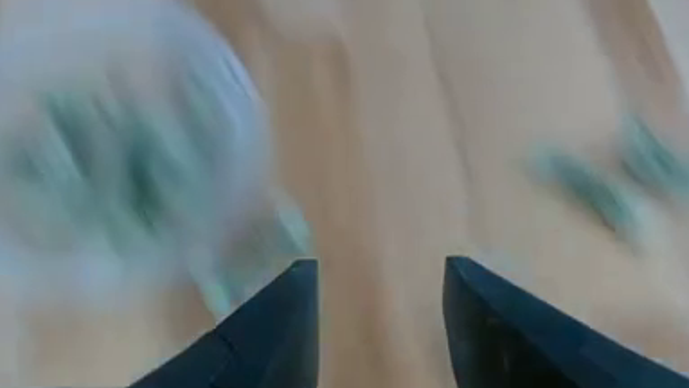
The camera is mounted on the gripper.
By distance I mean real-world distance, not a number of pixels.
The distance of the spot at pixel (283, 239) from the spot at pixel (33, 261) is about 9.1 cm.
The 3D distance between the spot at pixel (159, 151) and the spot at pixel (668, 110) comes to 24.8 cm.
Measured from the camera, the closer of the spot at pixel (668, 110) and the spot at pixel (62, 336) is the spot at pixel (62, 336).
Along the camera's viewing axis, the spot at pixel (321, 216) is 24.0 cm out.
